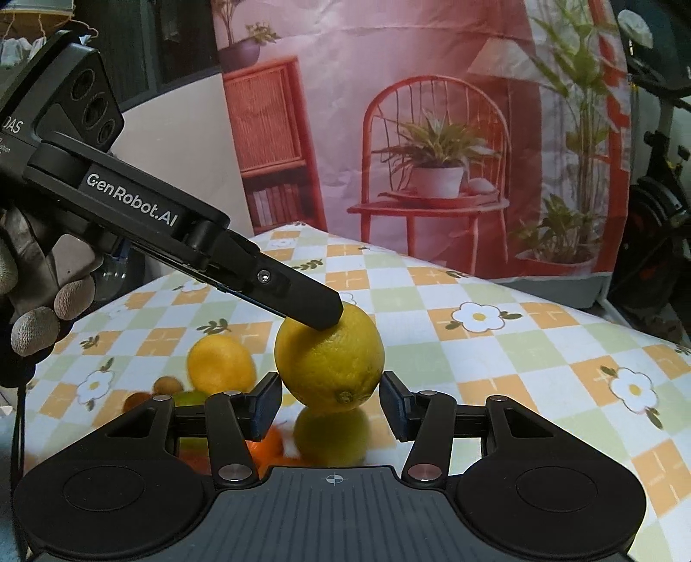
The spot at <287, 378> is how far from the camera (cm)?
13.6 centimetres.

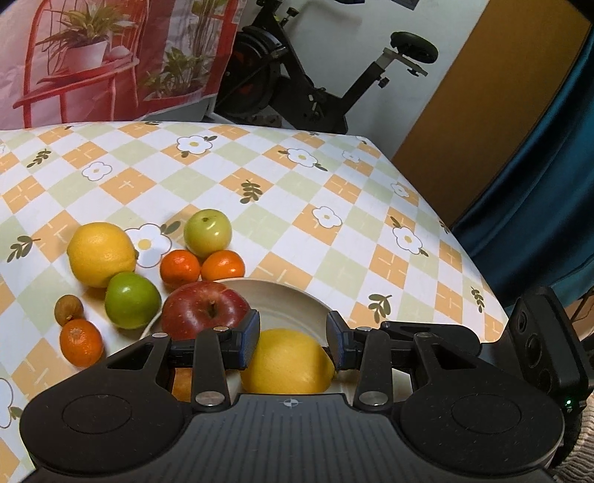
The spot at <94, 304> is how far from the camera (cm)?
20.1 centimetres.

